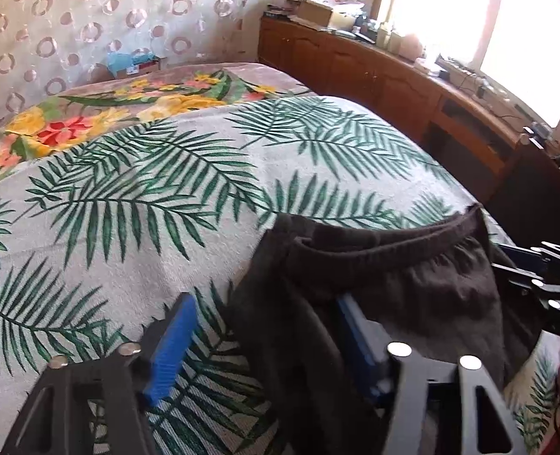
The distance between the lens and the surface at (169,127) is 22.1 centimetres.
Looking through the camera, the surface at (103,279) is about 11.8 centimetres away.
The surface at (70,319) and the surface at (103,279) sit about 3.1 centimetres from each other.
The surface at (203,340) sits 11.1 centimetres from the camera.
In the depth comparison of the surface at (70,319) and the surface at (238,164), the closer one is the surface at (70,319).
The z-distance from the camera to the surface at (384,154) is 25.1 centimetres.
